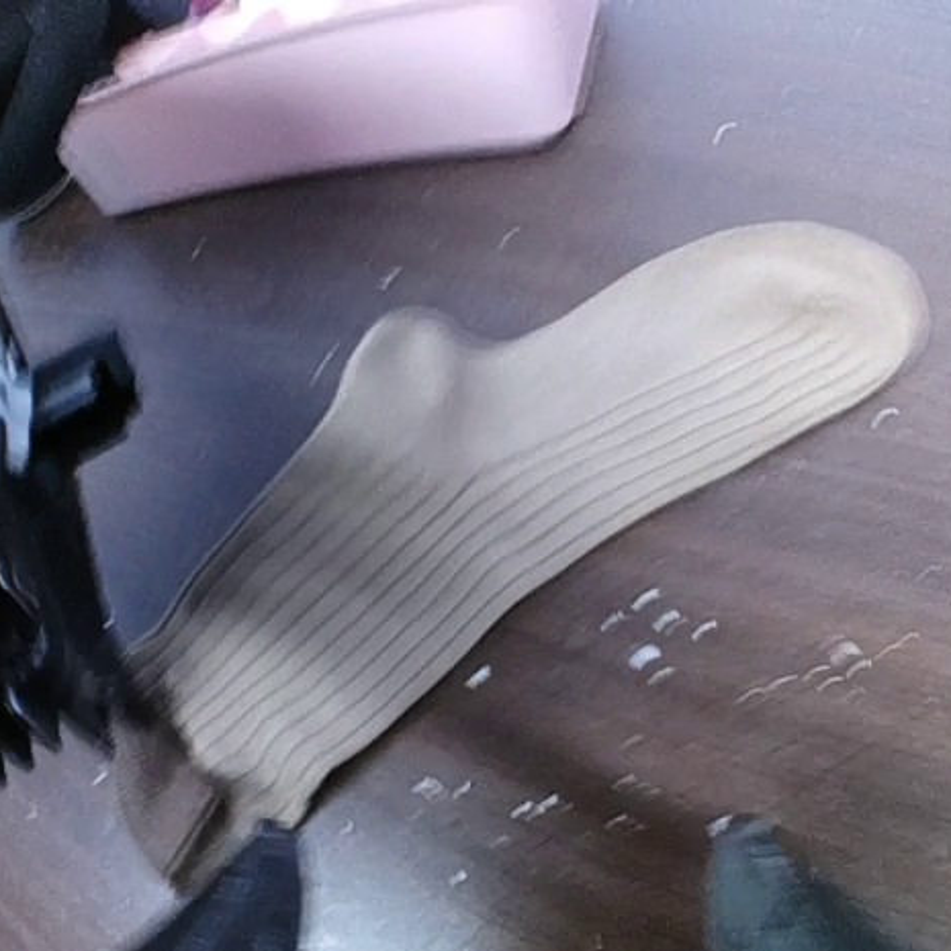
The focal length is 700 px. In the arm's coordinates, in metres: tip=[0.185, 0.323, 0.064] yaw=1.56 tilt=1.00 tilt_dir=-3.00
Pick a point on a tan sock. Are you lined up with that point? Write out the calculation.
Tan sock: at (471, 465)
Where the gripper would land, going straight down: (568, 865)
Gap right in the image ≈ -0.023 m
Gap up in the image ≈ 0.111 m
Image right, in the arm's axes = (cos(yaw), sin(yaw)) = (cos(1.56), sin(1.56)) = (0.011, 1.000)
Image up, in the arm's axes = (-sin(yaw), cos(yaw)) = (-1.000, 0.011)
Move = gap right × image right + gap up × image up = -0.023 × (0.011, 1.000) + 0.111 × (-1.000, 0.011) = (-0.111, -0.022) m
Goal = tip + move = (0.185, 0.323) + (-0.111, -0.022) = (0.074, 0.301) m
Length of the move = √((-0.111)² + (-0.022)²) = 0.113 m
Lined up (within 0.02 m)? 0.113 ≥ 0.02, so no
